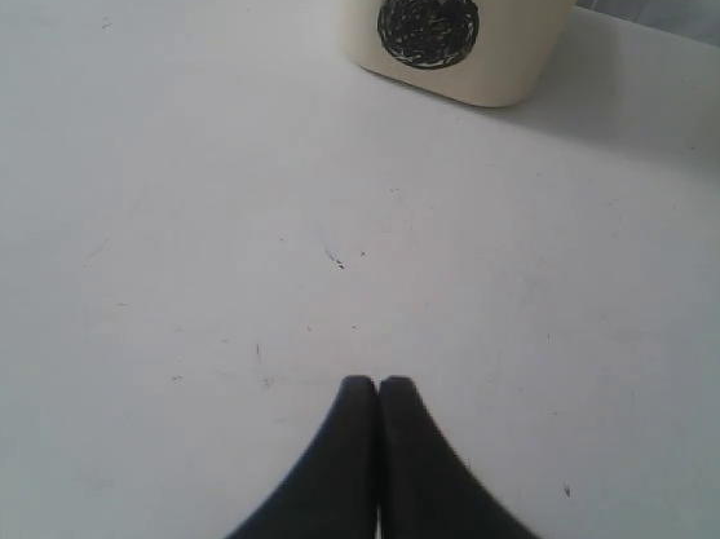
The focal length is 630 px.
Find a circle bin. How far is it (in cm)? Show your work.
Location: (455, 25)
Opposite edges: (340, 39), (556, 39)
Span in the image = 556 − 340 = 216 px
Physical span ≈ 15.1 cm
Distance from the camera = focal length × physical span ÷ span in the image = 630 × 15.1 ÷ 216 = 44.0 cm
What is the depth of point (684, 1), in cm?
68.9
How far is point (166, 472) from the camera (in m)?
0.229
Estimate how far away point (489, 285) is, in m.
0.337
